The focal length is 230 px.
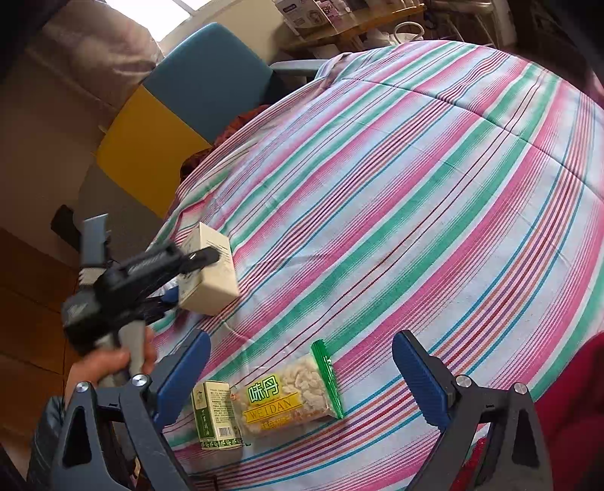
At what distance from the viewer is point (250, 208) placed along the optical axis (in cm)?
29.2

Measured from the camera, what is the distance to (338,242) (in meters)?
0.206

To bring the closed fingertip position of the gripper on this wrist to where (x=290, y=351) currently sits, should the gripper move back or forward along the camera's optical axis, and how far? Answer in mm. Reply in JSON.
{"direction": "forward", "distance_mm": 61}

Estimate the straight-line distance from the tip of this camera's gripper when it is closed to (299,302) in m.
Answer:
0.075

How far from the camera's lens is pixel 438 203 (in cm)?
16.9

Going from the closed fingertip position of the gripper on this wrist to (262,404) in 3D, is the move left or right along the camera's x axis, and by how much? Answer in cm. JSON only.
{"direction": "left", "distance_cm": 3.1}

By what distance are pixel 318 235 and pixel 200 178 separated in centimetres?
30.9

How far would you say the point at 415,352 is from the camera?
85 mm

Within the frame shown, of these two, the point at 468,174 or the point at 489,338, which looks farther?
the point at 468,174

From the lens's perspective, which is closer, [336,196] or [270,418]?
[270,418]

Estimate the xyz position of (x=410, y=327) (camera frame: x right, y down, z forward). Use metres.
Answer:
(0.079, 0.047, 0.148)

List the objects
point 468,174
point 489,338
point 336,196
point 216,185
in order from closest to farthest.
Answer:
point 489,338
point 468,174
point 336,196
point 216,185

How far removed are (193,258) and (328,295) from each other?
0.135 metres

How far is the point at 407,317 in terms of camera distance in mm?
152

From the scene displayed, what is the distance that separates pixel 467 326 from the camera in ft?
0.414

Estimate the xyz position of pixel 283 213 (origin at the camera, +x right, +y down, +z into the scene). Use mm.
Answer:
(-19, -53, 255)

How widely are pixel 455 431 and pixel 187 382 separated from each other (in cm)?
10.0

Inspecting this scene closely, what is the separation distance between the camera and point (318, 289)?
0.651 ft

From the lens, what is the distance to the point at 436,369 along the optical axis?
0.072 m

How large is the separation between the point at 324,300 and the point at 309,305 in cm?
1.4

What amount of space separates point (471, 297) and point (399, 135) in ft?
0.605

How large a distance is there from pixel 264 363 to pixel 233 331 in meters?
0.054

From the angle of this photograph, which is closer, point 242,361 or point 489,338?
point 489,338

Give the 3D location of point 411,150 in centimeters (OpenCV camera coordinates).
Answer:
(11.4, -11.4, 20.0)

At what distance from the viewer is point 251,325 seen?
222 mm

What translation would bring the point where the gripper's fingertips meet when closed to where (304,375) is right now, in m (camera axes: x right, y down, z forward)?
(0.002, 0.046, 0.025)

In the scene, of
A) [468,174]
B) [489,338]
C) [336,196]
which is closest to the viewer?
[489,338]
